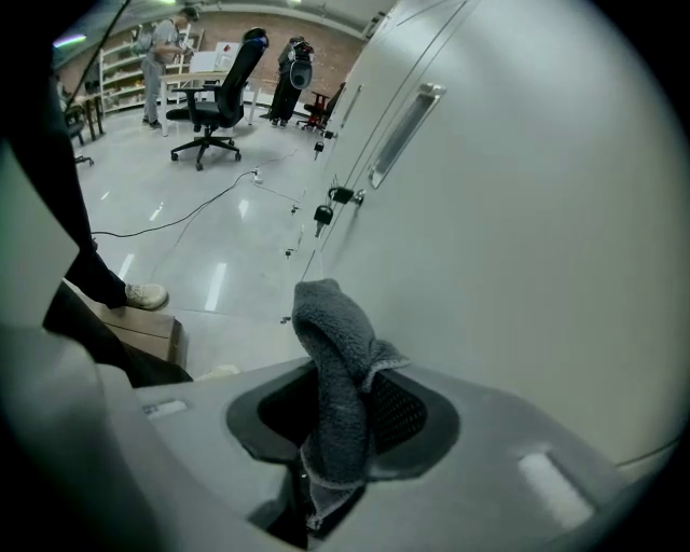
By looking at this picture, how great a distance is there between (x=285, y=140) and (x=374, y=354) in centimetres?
262.2

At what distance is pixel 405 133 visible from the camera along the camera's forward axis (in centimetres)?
10.4

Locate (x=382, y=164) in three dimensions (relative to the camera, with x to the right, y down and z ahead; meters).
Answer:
(0.036, -0.108, 0.135)

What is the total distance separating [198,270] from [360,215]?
0.838 m

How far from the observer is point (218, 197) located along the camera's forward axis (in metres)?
0.863

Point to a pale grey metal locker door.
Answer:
(519, 217)

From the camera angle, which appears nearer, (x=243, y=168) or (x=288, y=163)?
(x=243, y=168)

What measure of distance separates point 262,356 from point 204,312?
0.312 meters

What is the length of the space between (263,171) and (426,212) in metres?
1.588

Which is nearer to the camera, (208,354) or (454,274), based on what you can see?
(454,274)

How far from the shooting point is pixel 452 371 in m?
0.061

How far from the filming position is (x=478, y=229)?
2.30 inches

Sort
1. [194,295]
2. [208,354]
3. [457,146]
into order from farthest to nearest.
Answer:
1. [194,295]
2. [208,354]
3. [457,146]

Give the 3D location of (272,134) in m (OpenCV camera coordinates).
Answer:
(-1.015, -2.012, 1.732)

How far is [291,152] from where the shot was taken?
5.171 ft

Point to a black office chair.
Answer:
(217,108)

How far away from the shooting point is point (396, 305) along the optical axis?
104mm

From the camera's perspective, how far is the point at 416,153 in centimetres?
9.5

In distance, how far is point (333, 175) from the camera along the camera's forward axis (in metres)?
0.287
